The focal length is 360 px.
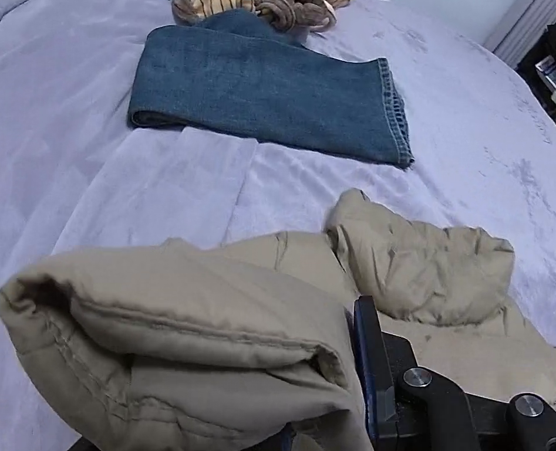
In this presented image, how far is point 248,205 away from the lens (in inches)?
16.50

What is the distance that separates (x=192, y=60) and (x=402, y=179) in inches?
14.15

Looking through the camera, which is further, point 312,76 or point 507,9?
point 507,9

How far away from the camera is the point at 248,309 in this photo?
72 millimetres

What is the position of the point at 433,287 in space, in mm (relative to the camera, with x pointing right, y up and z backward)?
(168, -69, -367)

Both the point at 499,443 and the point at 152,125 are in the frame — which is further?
the point at 152,125

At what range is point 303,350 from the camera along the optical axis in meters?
0.069

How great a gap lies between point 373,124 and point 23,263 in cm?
50.4

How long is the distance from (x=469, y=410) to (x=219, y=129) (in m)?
0.441

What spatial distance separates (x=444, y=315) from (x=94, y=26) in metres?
0.655

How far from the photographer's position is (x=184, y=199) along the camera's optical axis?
1.276ft

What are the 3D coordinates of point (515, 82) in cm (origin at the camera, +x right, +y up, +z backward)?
(82.9, 51.3, -101.0)

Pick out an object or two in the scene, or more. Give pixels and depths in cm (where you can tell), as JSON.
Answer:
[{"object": "lavender bed", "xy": [5, 195]}, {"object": "beige padded jacket", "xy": [421, 265], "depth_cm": 37.0}]

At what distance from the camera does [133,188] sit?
0.373 m

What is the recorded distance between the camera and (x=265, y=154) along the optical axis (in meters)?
0.469

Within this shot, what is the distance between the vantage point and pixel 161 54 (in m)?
0.472

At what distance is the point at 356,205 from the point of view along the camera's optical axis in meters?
0.398

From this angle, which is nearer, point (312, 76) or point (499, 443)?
point (499, 443)
